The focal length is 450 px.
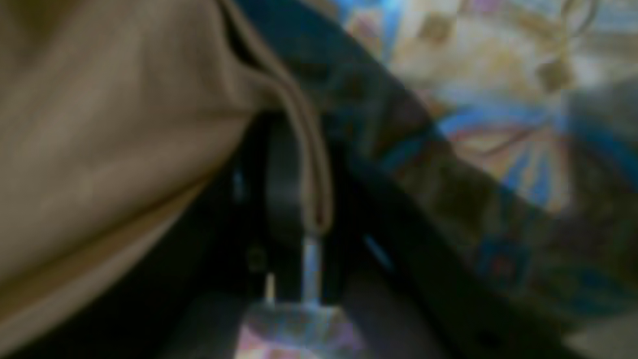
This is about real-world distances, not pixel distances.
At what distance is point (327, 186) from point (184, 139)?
0.049m

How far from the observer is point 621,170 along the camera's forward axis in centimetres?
12.3

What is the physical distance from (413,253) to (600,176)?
0.080 metres

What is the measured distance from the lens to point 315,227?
0.093 meters

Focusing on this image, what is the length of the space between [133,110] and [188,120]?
16mm

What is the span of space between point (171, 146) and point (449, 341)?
0.090 metres

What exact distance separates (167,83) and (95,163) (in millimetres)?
32

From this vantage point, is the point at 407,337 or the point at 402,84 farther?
the point at 402,84

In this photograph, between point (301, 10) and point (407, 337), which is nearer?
point (407, 337)

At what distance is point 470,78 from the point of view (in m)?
0.126

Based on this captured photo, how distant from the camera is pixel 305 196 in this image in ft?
0.301

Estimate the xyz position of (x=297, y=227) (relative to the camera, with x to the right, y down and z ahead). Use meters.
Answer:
(-0.005, 0.010, 0.093)

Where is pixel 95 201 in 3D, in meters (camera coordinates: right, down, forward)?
(-0.064, 0.006, 0.126)

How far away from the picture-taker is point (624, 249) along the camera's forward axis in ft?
0.413

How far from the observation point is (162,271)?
0.069m

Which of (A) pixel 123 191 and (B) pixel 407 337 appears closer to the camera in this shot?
(B) pixel 407 337

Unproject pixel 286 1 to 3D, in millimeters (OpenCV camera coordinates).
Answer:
(-9, -50, 124)

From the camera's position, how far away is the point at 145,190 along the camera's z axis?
12.5 cm

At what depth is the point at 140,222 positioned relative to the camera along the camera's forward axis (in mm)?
128

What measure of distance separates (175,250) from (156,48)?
66mm

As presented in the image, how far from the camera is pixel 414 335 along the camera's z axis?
68 millimetres
